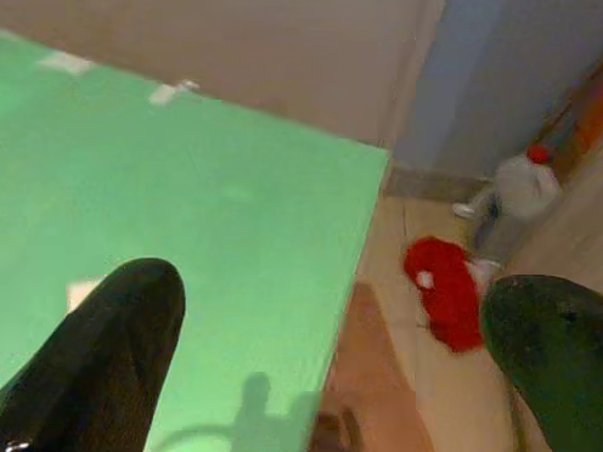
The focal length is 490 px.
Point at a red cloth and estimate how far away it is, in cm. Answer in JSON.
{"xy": [445, 289], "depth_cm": 97.0}
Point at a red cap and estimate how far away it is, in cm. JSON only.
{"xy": [537, 153], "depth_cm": 91.9}
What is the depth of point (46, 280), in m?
0.34
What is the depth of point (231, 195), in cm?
42.4
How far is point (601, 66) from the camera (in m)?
0.88
